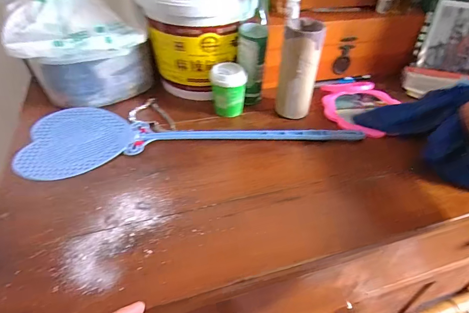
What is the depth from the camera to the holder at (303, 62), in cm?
49.3
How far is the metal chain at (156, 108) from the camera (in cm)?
50.6
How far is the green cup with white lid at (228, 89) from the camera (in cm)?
50.8
